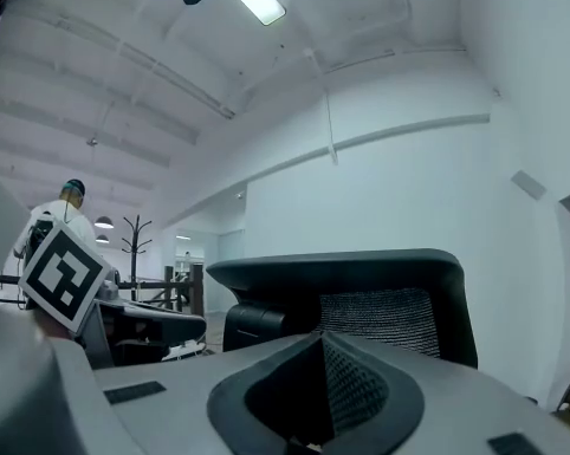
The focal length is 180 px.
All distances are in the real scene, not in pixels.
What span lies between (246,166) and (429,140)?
1.790 m

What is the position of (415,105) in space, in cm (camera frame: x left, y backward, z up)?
(-93.6, -100.3, 97.5)

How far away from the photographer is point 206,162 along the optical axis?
272.7cm

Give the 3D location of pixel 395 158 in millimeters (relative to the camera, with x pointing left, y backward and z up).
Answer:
(-754, -1071, 506)

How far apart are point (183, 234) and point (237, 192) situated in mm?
3209

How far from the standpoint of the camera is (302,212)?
1.476m

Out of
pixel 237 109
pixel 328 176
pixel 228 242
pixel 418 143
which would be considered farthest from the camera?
pixel 228 242

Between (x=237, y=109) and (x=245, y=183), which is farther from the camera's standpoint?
(x=237, y=109)

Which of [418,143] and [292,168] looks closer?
[418,143]

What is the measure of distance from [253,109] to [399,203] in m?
2.253

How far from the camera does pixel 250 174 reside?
6.388 feet

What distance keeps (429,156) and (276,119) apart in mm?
1623

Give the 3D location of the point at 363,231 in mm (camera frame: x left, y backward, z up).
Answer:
(-526, -1123, -18)

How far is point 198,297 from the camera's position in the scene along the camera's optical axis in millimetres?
2458

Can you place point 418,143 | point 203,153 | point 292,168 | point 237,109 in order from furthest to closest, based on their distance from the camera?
point 203,153 → point 237,109 → point 292,168 → point 418,143

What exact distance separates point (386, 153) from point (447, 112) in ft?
1.904

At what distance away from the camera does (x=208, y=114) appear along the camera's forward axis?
2.700 m

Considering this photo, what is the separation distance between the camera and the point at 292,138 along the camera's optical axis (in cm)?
168.1

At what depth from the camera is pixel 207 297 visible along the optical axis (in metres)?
4.994

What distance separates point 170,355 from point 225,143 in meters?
2.980

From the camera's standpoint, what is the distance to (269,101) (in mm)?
2103

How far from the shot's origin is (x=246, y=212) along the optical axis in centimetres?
192.4
